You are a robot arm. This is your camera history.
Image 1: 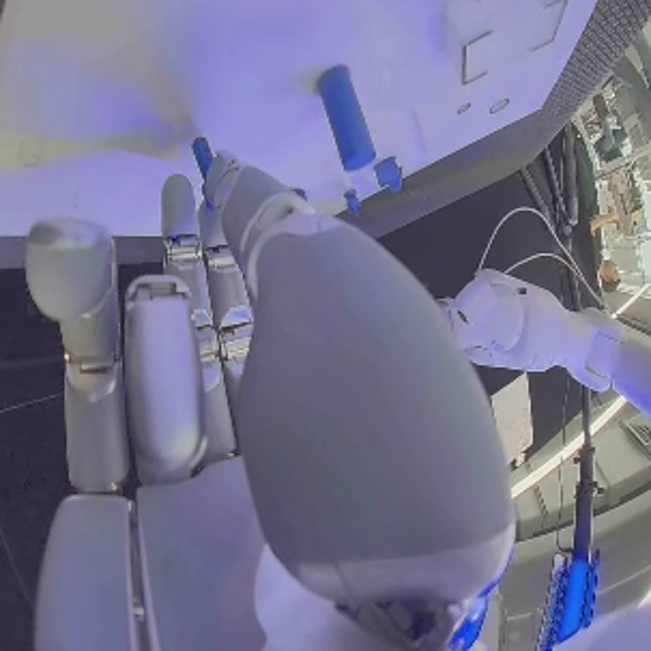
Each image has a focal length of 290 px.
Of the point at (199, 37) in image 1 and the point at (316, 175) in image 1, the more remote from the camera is the point at (316, 175) in image 1.
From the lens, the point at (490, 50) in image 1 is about 11.7 centimetres away.
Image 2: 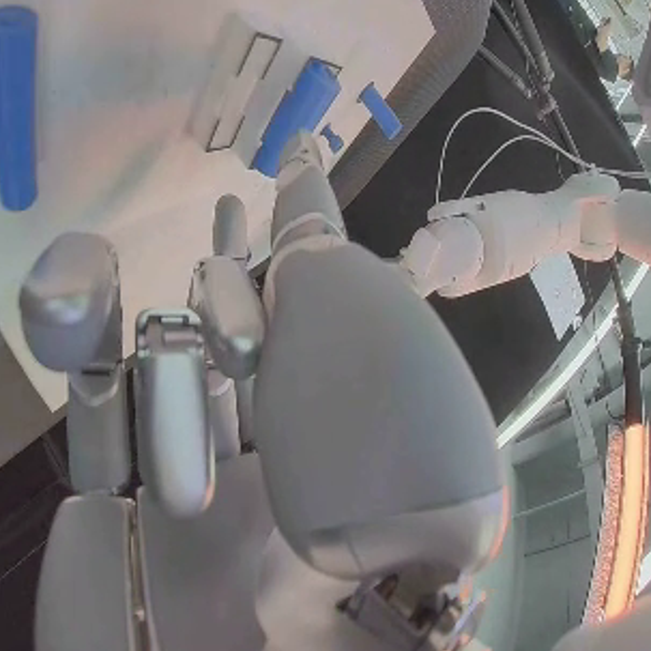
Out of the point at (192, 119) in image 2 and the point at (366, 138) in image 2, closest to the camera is the point at (192, 119) in image 2.
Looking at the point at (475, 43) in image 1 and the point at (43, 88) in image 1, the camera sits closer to the point at (43, 88) in image 1.
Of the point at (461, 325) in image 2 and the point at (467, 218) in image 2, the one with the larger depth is the point at (461, 325) in image 2.
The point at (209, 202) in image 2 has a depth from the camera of 18.6 centimetres.
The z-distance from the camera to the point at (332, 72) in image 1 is 11.5 centimetres.
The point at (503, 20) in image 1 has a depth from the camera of 9.9 centimetres.
